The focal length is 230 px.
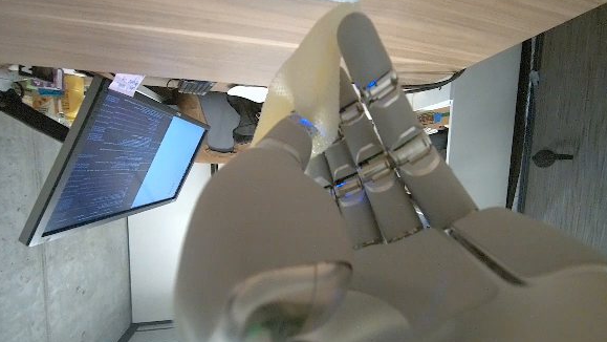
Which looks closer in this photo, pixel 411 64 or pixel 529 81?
pixel 411 64

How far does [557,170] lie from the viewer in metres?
1.066

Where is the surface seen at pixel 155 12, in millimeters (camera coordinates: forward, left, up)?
(246, 145, 143)

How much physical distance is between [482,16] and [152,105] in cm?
75.8

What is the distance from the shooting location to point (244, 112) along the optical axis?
54.33 inches

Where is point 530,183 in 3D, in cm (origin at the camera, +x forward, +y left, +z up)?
(119.8, -122.9, -6.1)

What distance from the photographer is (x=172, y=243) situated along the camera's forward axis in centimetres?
213.1

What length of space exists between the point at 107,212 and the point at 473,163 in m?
1.616

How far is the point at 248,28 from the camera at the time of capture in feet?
0.874

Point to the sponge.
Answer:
(312, 58)

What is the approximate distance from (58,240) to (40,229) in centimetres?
130.4

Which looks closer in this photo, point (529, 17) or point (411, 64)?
point (529, 17)

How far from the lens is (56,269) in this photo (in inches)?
55.52

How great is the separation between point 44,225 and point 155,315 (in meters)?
2.118

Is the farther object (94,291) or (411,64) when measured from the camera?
(94,291)

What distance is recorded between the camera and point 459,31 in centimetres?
24.7

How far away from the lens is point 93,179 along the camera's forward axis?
23.77 inches

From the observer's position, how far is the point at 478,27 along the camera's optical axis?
0.238 m
